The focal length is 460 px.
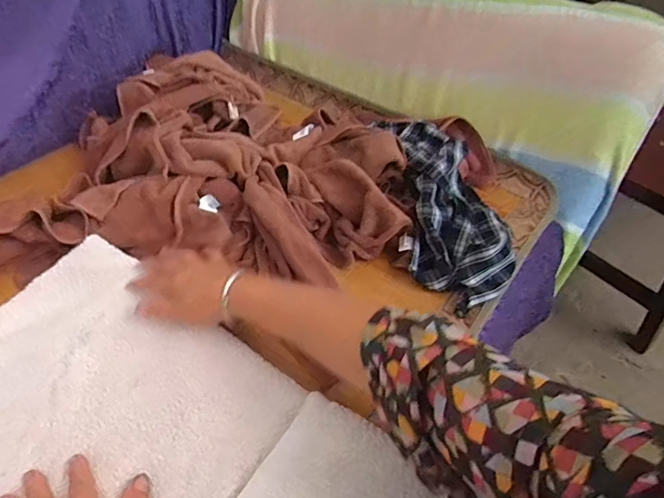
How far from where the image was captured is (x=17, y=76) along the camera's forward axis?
0.726 m

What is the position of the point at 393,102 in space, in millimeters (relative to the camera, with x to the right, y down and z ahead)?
(111, -264, 831)

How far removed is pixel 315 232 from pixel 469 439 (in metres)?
0.377

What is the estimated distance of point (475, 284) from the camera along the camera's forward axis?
0.575m

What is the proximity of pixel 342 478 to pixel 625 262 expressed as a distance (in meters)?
0.928

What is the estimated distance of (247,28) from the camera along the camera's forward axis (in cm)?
94.2

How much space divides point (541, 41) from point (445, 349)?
602 millimetres

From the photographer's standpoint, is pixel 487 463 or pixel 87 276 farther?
pixel 87 276

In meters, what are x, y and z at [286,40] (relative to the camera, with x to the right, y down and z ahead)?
(-0.089, -0.408, 0.907)

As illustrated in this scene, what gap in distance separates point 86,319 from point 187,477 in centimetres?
22.8

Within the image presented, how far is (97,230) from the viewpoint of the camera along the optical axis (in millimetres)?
606

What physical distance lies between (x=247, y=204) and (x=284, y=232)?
0.064m

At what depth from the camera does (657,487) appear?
202mm

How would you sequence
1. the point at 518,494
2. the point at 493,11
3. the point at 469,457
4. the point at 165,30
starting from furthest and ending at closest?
the point at 165,30 > the point at 493,11 > the point at 469,457 > the point at 518,494

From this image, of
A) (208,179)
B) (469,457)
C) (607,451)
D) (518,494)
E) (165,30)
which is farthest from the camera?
(165,30)

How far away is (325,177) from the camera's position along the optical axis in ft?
2.090

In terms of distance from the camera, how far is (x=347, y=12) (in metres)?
0.831

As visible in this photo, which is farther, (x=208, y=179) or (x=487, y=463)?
(x=208, y=179)

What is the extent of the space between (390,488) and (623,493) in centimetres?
21.0

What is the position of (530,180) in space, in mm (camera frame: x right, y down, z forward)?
(323, -111, 742)

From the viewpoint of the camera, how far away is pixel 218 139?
2.091 feet

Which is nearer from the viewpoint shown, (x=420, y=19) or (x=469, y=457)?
(x=469, y=457)

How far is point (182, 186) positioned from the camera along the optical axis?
0.609 metres
